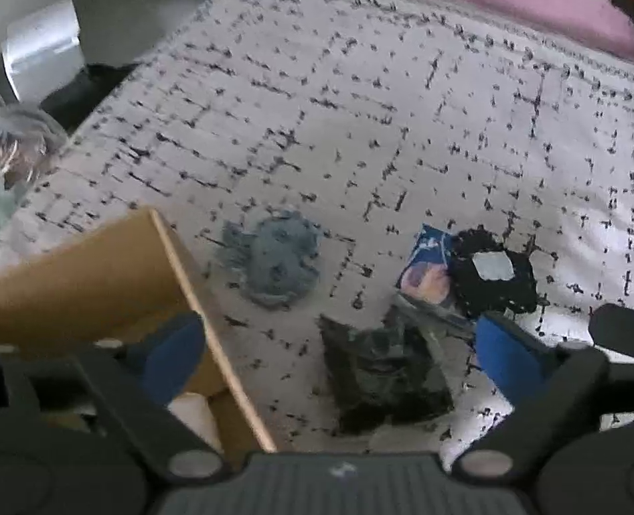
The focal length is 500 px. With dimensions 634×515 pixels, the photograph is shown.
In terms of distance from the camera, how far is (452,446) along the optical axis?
0.883 ft

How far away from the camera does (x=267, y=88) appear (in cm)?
41.0

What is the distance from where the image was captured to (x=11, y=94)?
101.1cm

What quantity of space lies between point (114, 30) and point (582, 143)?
4.222 feet

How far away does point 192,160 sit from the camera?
37.7cm

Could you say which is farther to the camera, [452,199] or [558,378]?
[452,199]

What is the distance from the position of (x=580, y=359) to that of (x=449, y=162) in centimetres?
31.0

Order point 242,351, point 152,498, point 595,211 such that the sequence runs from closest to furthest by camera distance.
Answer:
1. point 152,498
2. point 242,351
3. point 595,211

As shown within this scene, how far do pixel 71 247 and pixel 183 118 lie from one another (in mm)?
195

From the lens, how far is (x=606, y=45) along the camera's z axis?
1.547ft

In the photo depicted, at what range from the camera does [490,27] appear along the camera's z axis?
0.45 meters

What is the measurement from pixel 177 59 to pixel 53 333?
277mm

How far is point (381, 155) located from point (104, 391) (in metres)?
0.33

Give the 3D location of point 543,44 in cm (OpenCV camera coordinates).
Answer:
(23.1, -21.3, 43.6)

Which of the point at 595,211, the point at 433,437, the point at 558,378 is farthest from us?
the point at 595,211

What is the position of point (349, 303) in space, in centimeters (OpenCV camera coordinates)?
(2.1, 3.0, 32.4)

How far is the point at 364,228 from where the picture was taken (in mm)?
351

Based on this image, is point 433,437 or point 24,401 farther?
point 433,437

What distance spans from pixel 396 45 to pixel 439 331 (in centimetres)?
27.5

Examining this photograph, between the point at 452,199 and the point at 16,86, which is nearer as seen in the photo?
the point at 452,199

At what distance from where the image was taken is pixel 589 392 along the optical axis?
7.6 centimetres

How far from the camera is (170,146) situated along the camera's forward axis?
38.0 cm

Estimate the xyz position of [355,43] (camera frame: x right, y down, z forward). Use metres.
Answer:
(0.035, -0.199, 0.436)
